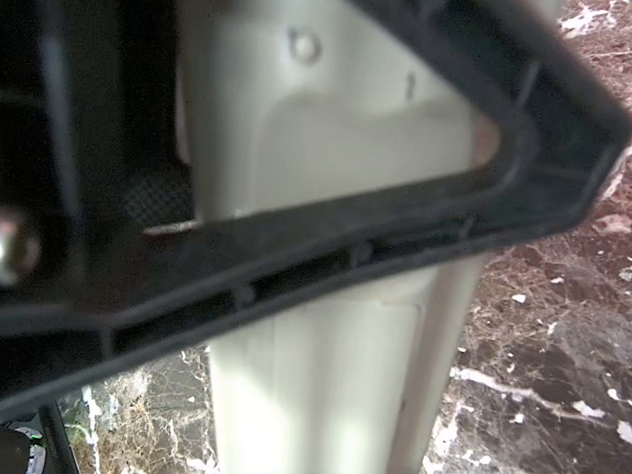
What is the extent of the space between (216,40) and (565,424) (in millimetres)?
205

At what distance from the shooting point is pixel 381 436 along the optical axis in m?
0.079

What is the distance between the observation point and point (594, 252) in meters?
0.219

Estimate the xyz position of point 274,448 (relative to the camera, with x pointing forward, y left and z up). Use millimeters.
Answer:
(81, 8, -39)

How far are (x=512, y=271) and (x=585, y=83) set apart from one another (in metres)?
0.206

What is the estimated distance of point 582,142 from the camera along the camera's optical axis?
0.051 meters

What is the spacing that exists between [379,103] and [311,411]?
0.051m

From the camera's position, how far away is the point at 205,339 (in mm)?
50

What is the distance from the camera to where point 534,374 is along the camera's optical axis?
0.654ft

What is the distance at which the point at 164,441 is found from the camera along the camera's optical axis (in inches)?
11.16

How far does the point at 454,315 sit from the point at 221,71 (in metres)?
0.050

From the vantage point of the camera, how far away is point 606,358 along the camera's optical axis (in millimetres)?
189

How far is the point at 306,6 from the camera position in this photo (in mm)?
49

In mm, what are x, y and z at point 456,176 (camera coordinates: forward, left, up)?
(55, -18, 7)

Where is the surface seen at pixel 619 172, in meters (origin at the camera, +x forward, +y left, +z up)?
(0.236, -0.165, 0.032)

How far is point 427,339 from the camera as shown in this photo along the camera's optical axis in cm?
7.2

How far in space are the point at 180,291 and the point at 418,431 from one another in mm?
61
